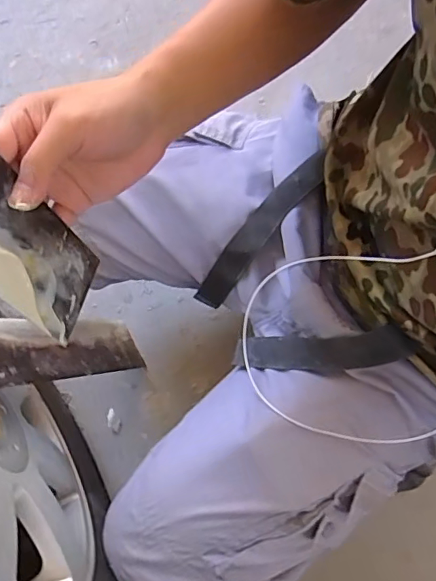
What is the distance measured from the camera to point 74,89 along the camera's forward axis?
0.312m

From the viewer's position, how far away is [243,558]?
48.3cm

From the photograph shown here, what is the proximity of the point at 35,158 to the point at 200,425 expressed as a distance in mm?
358

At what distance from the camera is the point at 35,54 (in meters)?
0.965

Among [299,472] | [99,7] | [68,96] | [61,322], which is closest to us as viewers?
[68,96]

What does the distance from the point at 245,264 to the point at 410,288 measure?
18.3 centimetres

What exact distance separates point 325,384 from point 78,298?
251 millimetres

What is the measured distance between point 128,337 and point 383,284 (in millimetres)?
473

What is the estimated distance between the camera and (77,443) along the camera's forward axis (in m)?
0.725

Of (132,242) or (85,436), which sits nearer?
(132,242)

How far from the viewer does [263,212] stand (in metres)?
0.507

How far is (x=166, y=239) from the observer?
22.43 inches

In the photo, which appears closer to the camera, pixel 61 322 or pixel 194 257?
pixel 61 322

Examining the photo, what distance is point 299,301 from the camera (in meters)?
0.477

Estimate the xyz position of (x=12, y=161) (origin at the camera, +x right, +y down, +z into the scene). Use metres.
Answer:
(-0.131, -0.082, 0.317)

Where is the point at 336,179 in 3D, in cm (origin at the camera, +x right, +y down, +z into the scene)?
(10.6, -10.1, 46.9)

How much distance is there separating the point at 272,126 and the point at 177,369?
42.3 centimetres

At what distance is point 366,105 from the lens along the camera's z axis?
1.525 ft

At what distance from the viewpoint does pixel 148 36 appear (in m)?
0.966

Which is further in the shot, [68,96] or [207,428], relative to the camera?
[207,428]

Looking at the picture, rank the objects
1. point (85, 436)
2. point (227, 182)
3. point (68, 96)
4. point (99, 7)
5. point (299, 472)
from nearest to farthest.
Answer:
point (68, 96), point (299, 472), point (227, 182), point (85, 436), point (99, 7)

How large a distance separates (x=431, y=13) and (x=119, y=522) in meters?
0.524

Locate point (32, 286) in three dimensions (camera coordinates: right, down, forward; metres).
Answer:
(-0.120, -0.003, 0.321)
